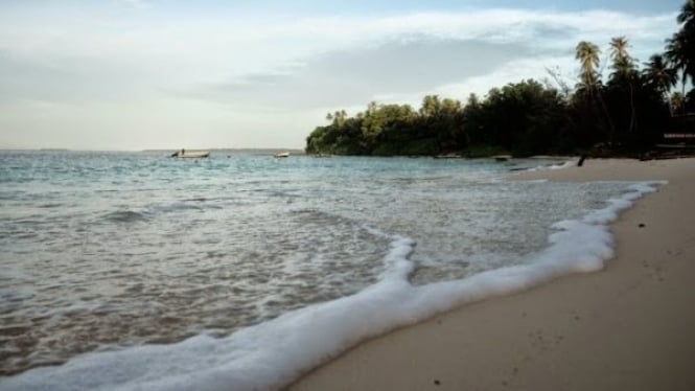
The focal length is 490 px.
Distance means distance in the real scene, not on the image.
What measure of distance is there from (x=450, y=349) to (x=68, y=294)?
3344mm

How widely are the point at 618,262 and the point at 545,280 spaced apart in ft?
3.75

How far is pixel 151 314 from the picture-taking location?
373cm

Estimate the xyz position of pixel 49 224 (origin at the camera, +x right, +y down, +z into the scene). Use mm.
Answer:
(-5384, 520, 8883)

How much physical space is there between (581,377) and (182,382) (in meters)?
2.04

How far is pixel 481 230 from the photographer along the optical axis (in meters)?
7.33

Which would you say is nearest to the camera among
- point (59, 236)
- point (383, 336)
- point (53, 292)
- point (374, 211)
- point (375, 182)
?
point (383, 336)

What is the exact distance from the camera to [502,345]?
294cm

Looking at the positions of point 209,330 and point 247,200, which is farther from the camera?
point 247,200

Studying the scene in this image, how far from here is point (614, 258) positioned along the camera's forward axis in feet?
17.1

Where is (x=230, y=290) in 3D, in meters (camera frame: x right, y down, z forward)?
(-1.04, 0.84, 4.37)

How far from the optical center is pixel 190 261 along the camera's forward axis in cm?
559

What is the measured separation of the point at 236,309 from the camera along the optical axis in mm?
3797

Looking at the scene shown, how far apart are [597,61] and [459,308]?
6459 centimetres

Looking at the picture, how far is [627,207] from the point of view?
9711mm

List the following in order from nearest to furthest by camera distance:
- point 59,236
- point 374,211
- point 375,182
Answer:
point 59,236 < point 374,211 < point 375,182

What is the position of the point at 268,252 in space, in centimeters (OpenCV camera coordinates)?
(-99, 71, 613)

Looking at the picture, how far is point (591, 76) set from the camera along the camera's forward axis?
58.4 m

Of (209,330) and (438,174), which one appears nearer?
(209,330)

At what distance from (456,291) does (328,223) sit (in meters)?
5.02

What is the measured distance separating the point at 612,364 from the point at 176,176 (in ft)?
98.0

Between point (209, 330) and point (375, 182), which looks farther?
point (375, 182)

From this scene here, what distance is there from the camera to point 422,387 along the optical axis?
2.45m
